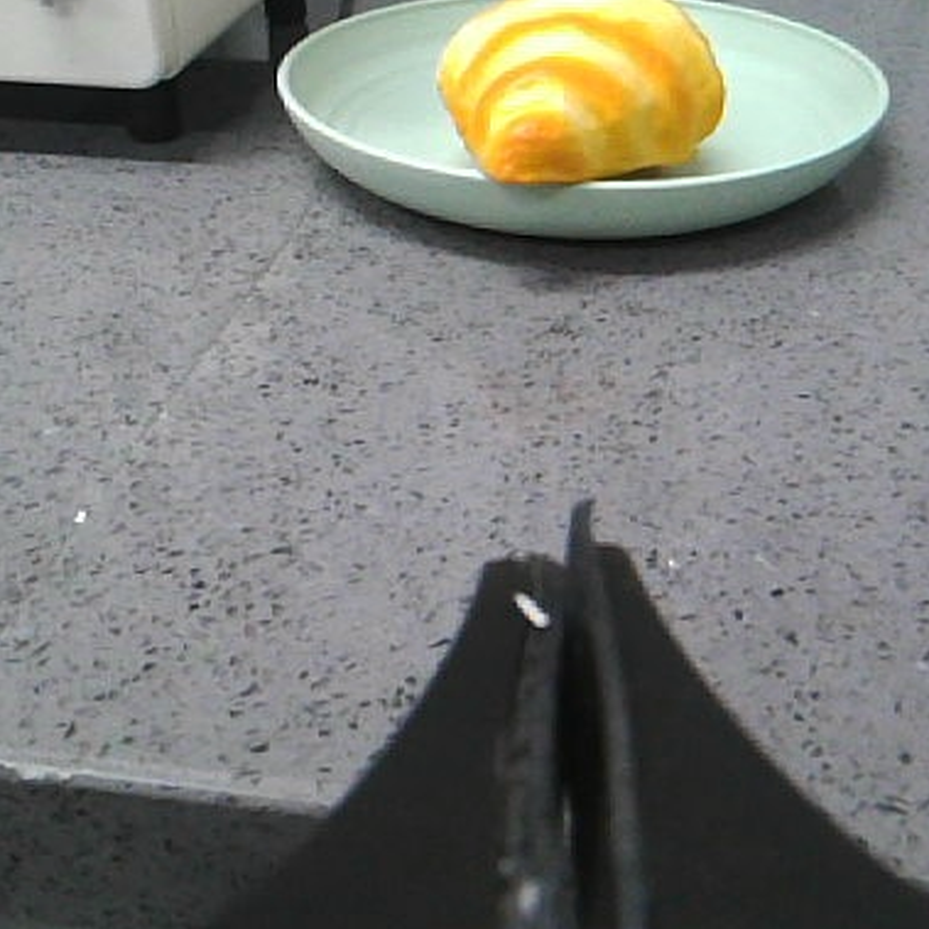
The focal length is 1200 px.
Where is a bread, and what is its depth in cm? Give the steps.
Position in the image: (584, 77)
Edges: (447, 105), (711, 52)
Size in pixels = √((711 − 447)² + (105 − 52)²) = 269 px
True size ≈ 7.6 cm
Distance from the camera = focal length × true size ÷ size in pixels = 1200 × 7.6 ÷ 269 = 33.9 cm
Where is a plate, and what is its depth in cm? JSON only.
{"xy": [356, 82], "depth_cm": 41.9}
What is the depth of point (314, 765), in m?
0.187
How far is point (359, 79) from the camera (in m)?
0.421
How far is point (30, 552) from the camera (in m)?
0.229
